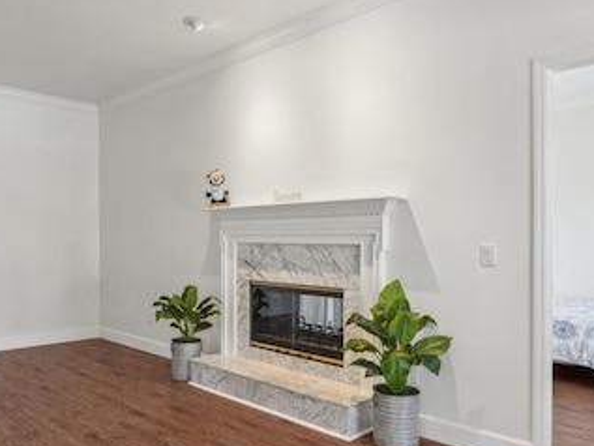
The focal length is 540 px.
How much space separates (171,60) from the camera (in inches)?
191

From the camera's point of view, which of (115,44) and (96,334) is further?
(96,334)

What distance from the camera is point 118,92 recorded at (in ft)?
18.9

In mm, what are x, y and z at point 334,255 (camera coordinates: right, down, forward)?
(238, 233, 3880)

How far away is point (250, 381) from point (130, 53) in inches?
116

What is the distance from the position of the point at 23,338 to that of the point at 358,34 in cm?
451

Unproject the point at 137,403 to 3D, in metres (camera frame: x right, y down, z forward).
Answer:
(-1.16, 1.31, 3.76)

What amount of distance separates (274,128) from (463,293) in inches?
76.2

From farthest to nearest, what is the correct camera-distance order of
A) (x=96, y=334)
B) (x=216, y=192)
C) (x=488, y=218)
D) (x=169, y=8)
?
(x=96, y=334), (x=216, y=192), (x=169, y=8), (x=488, y=218)

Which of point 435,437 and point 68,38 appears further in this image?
point 68,38

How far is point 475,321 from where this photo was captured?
3.23m

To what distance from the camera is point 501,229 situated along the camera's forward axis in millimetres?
3159

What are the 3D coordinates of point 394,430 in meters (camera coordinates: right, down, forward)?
(0.52, 1.16, 3.12)

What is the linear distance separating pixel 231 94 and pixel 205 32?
24.4 inches

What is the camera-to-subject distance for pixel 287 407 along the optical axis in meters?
3.60

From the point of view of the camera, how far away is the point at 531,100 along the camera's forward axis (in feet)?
10.1

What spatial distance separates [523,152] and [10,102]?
16.3 feet

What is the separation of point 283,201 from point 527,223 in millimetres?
1719

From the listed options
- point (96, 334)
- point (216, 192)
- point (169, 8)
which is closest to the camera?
point (169, 8)

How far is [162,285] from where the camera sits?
5326 millimetres

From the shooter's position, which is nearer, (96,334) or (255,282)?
(255,282)

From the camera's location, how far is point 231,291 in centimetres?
454

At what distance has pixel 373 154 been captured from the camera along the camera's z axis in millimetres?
3706
